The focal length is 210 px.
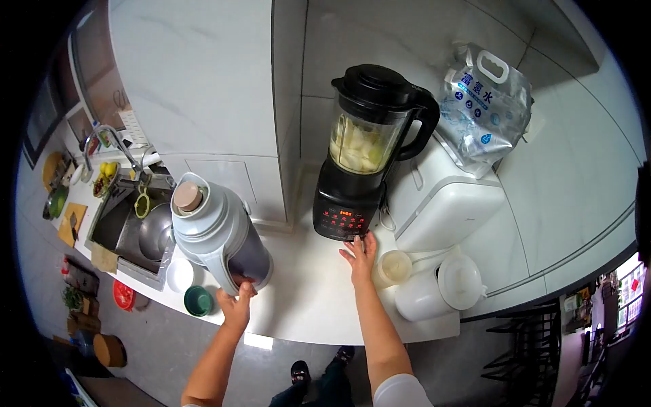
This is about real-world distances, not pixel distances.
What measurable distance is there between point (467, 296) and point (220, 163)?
769 mm

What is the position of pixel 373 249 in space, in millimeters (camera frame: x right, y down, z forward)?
(110, 103, 588)

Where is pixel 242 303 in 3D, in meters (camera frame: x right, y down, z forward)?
(-0.165, 0.160, 0.321)

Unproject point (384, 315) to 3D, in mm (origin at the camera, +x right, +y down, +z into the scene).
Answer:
(111, 227, 416)

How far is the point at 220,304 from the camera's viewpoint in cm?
32.2

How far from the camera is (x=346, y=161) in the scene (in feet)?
1.387

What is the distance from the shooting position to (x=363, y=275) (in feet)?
1.705

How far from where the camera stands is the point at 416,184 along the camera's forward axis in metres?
0.501

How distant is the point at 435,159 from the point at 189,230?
1.697 feet

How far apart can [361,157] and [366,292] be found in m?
0.316

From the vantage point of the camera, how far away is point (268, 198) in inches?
21.54

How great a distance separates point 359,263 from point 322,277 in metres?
0.121

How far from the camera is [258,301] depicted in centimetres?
52.9

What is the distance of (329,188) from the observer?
0.532 m

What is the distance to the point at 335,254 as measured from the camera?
624 mm

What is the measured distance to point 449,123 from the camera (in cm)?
41.7

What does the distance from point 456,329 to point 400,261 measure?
1.135ft
